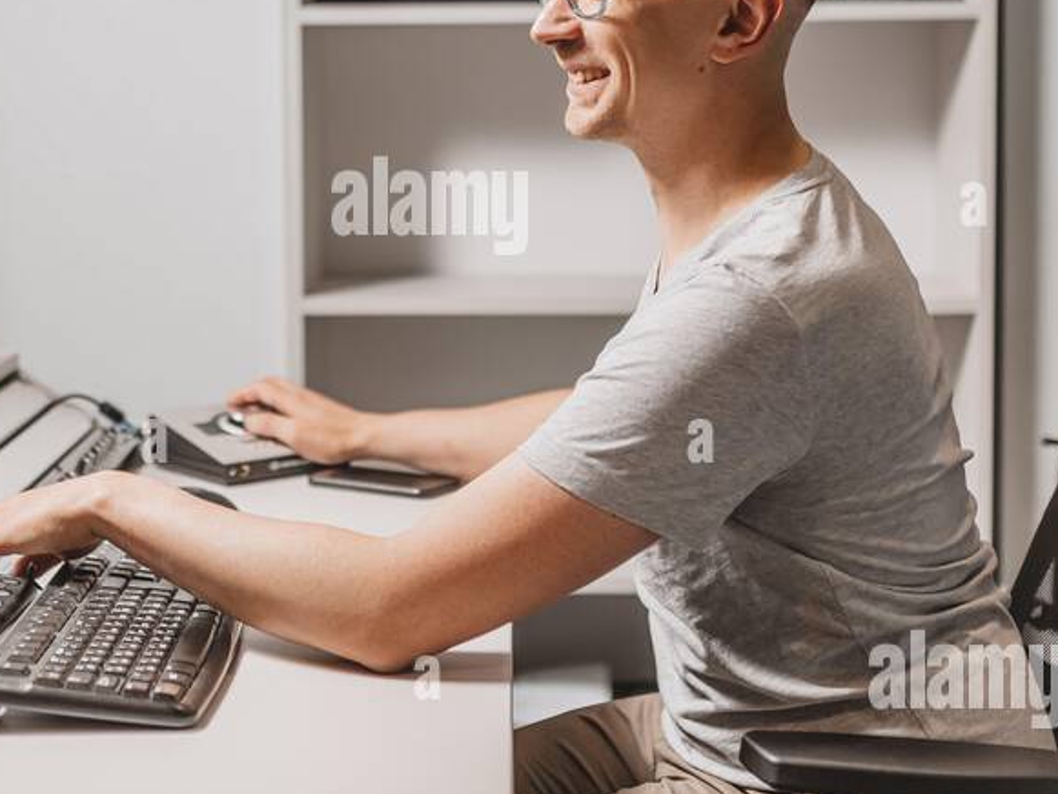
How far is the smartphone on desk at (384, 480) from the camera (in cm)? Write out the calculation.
Edge pixels: (313, 470), (456, 488)
Actual size ≈ 15.8 cm
Size in the image = √((456 − 313)² + (488 − 470)²) = 144 px
Focal length ≈ 1870 px
Distance = focal length × actual size / size in the image = 1870 × 15.8 / 144 = 205.2 cm
